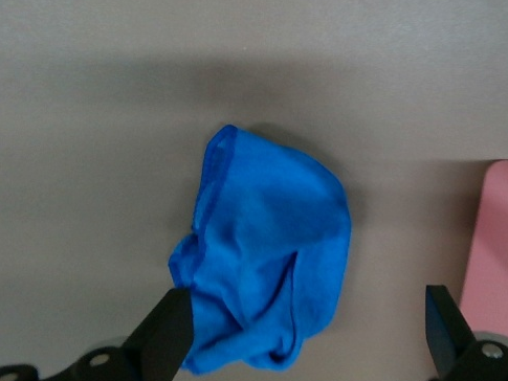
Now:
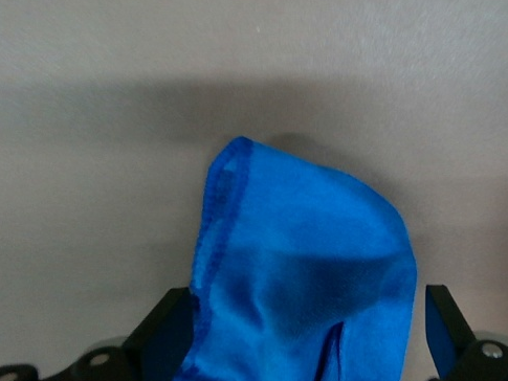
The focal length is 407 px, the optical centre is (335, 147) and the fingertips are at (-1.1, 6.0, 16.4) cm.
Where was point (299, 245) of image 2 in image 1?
[267, 201]
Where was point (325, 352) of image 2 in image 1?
[283, 275]
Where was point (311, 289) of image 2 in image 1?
[273, 230]
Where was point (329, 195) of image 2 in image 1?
[289, 167]
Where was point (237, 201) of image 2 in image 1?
[225, 169]
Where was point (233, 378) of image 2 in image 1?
[219, 291]
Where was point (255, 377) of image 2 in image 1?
[234, 289]
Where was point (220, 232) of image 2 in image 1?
[213, 190]
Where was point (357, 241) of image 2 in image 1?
[307, 199]
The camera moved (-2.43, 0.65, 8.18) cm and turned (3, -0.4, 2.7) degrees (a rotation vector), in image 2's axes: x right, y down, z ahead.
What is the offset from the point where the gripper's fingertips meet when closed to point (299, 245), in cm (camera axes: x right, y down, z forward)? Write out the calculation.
Match in image 1: (267, 201)
Lens distortion: small
Without the rotation = (267, 201) rotated by (-3, 0.4, -2.7) degrees = (272, 226)
Disparity in x = 272 − 299 = -27 px
Pixels from centre = 272 − 335 = -63 px
Depth = (focal length × move right − pixels from centre × move ahead) ÷ disparity = (407 × (-2.43) − (-63) × 8.18) ÷ (-27) = (-989.01 − (-515.34)) ÷ (-27) = -473.67 ÷ (-27) = 17.5 cm
Right of the camera = (x − centre x) × depth ÷ focal length = (299 − 335) × 17.5 ÷ 407 = -1.5 cm
Down from the camera = (y − centre y) × depth ÷ focal length = (245 − 147) × 17.5 ÷ 407 = 4.2 cm
Offset = (right, down, depth) − fingertips = (-1.5, 4.2, 17.5) − (-1.1, 6.0, 16.4) = (-0.4, -1.8, 1.1) cm
Is that point where the fingertips would close? maybe
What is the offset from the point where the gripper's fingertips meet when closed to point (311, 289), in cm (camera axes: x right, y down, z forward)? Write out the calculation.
Match in image 1: (273, 230)
Lens distortion: small
Without the rotation = (273, 230) rotated by (-3, 0.4, -2.7) degrees = (280, 255)
Disparity in y = 255 − 289 = -34 px
Pixels from centre = 255 − 147 = 108 px
Depth = (focal length × move down − pixels from centre × move ahead) ÷ disparity = (407 × 0.65 − 108 × 8.18) ÷ (-34) = (264.55 − 883.44) ÷ (-34) = -618.89 ÷ (-34) = 18.2 cm
Right of the camera = (x − centre x) × depth ÷ focal length = (311 − 335) × 18.2 ÷ 407 = -1.1 cm
Down from the camera = (y − centre y) × depth ÷ focal length = (289 − 147) × 18.2 ÷ 407 = 6.3 cm
Offset = (right, down, depth) − fingertips = (-1.1, 6.3, 18.2) − (-1.1, 6.0, 16.4) = (0.0, 0.3, 1.8) cm
Is that point where the fingertips would close? no
